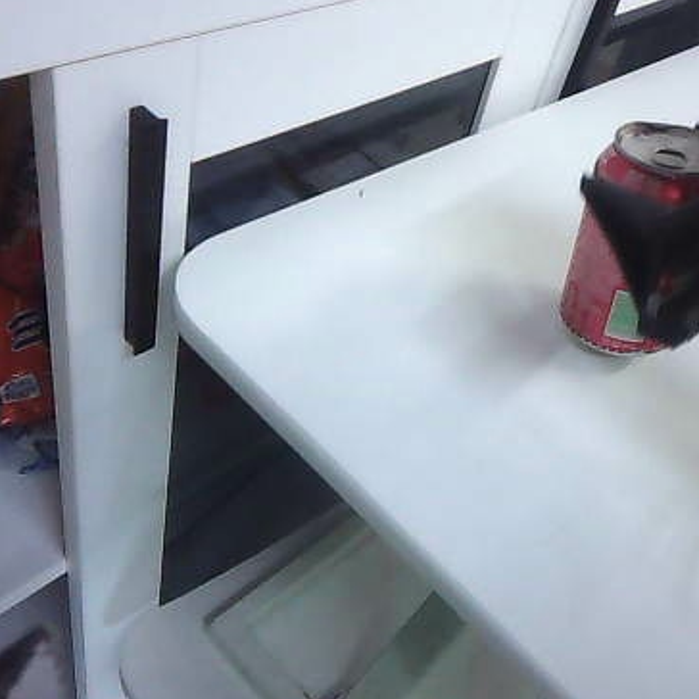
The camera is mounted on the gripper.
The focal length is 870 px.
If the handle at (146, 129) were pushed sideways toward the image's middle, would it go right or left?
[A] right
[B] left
[A]

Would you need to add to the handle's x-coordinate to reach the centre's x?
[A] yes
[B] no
[A]

